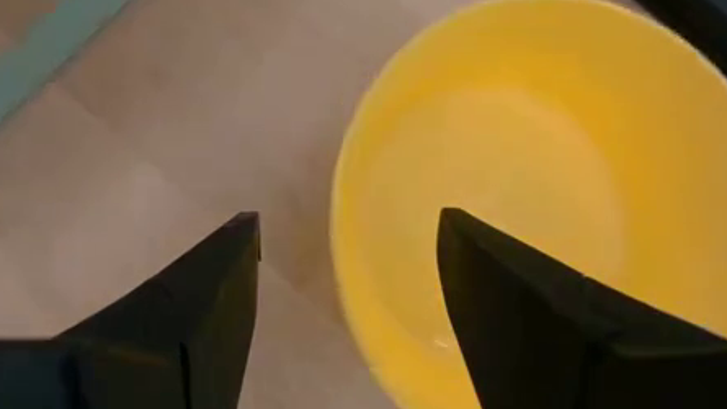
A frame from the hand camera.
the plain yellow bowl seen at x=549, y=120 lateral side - Right.
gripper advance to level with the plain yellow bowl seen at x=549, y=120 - 58 millimetres.
